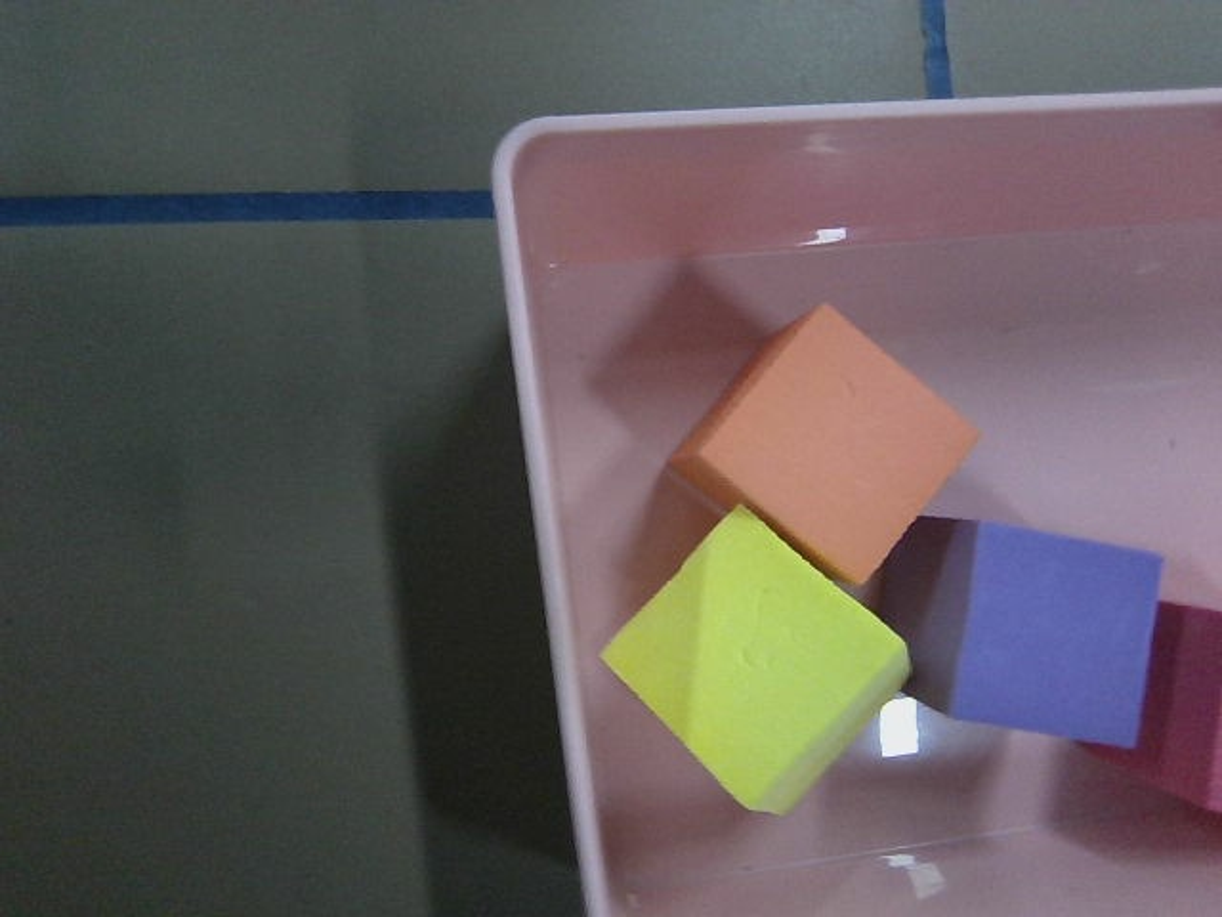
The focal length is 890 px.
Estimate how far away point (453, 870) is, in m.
0.322
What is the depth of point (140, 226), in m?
0.321
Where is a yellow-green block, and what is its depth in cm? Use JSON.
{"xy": [766, 667], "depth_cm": 26.9}
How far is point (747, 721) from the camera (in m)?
0.268
